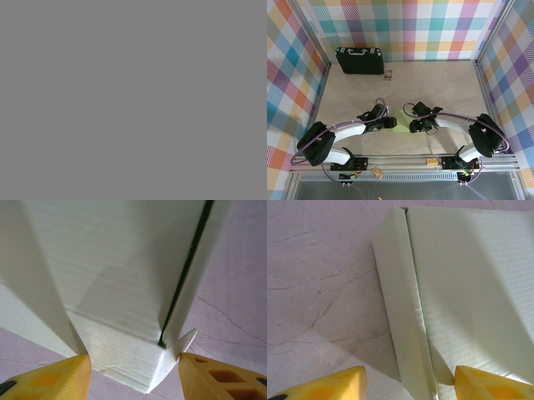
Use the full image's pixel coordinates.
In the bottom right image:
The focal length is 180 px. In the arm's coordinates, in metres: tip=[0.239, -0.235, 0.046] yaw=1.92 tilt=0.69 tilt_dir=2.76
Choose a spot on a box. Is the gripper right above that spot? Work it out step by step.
Box: at (470, 290)
Where the gripper would land: (410, 375)
Error right in the image ≈ 0.032 m
Error up in the image ≈ 0.046 m
Image right, in the arm's axes = (cos(yaw), sin(yaw)) = (cos(1.92), sin(1.92)) = (-0.342, 0.940)
Image up, in the arm's axes = (-sin(yaw), cos(yaw)) = (-0.940, -0.342)
Move = error right × image right + error up × image up = 0.032 × (-0.342, 0.940) + 0.046 × (-0.940, -0.342) = (-0.054, 0.014) m
Target = tip + move = (0.239, -0.235) + (-0.054, 0.014) = (0.185, -0.221) m
Distance to move = √((-0.054)² + 0.014²) = 0.056 m
Lined up (within 0.02 m)? 0.056 ≥ 0.02, so no
